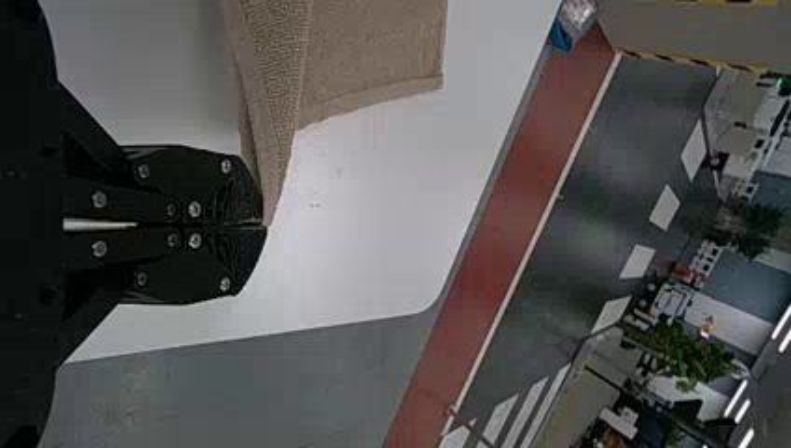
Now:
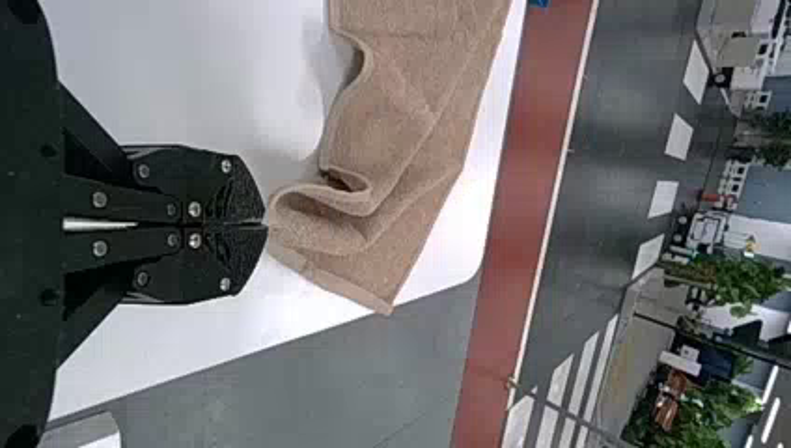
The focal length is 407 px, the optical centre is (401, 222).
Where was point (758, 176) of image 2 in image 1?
[729, 261]
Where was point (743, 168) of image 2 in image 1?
[717, 251]
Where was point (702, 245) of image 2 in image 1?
[664, 315]
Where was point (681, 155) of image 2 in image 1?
[663, 225]
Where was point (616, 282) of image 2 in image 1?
[575, 333]
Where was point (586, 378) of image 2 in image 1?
[526, 420]
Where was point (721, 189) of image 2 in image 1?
[692, 265]
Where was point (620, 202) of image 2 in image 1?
[596, 257]
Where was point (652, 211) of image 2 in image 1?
[624, 273]
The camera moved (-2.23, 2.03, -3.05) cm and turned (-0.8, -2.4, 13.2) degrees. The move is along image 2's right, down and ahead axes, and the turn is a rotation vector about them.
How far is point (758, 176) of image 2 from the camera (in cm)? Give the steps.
Match in image 1: (729, 261)
Lens distortion: small
Corrected for the turn = (729, 261) rotated by (0.8, 2.4, -13.2) degrees = (758, 176)
Shift in x = 758 − 758 = 0 px, too small to triangulate
Depth ≈ 1233.1 cm
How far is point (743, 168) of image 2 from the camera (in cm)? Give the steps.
Match in image 1: (717, 251)
Lens distortion: small
Corrected for the turn = (717, 251) rotated by (0.8, 2.4, -13.2) degrees = (743, 169)
Shift in y = 169 − 168 = 1 px, too small to triangulate
Depth ≈ 1208.5 cm
